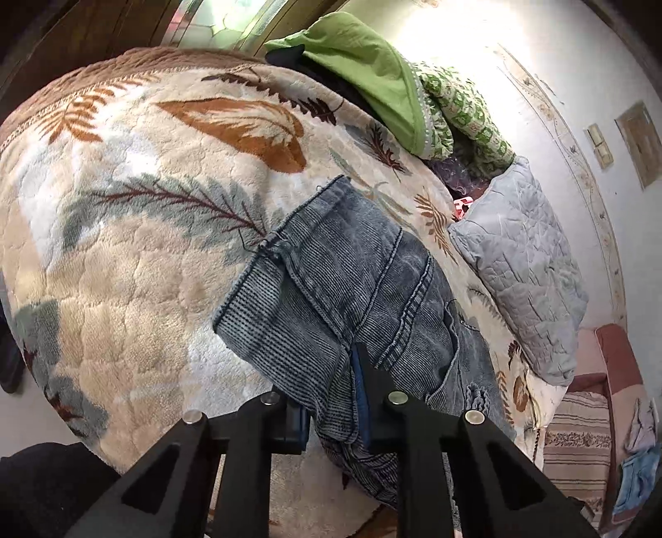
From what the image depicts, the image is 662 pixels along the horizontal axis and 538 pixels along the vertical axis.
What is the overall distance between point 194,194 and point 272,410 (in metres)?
0.139

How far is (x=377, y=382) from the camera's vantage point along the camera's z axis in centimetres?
8.9

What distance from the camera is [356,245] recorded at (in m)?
0.154

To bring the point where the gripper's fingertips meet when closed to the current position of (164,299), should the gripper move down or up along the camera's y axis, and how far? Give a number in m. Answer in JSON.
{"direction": "up", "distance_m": 0.028}

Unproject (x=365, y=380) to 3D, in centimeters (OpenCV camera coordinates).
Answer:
(1.3, 3.5, 9.0)

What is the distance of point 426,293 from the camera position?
18.2cm

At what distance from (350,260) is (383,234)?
45 millimetres

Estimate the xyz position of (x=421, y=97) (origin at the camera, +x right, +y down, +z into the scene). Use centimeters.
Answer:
(18.1, -36.8, 37.6)

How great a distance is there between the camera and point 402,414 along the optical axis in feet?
0.226

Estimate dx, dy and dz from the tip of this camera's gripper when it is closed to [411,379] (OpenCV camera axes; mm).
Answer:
(50, 22, 10)

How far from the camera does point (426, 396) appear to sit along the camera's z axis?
144 millimetres

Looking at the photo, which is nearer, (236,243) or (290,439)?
(290,439)

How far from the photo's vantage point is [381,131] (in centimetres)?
41.0

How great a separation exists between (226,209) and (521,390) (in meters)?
0.722

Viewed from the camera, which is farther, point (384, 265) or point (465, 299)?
point (465, 299)

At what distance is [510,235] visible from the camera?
453 millimetres

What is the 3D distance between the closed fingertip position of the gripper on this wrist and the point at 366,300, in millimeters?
36

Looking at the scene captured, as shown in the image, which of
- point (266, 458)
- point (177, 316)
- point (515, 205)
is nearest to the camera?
point (266, 458)

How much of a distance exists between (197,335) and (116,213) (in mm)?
87

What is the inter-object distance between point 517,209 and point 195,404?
0.685 metres

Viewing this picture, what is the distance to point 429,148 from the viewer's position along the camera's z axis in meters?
0.458

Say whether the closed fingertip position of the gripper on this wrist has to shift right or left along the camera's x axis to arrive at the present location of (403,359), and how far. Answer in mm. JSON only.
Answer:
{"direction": "right", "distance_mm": 44}

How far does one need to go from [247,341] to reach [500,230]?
1.836ft

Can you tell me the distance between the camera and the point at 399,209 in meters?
0.354

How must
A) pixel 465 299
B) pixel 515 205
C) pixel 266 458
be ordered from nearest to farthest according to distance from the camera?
pixel 266 458 → pixel 465 299 → pixel 515 205

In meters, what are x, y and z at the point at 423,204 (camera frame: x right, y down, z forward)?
(0.170, -0.147, 0.427)

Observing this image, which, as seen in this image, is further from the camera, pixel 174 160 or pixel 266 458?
pixel 174 160
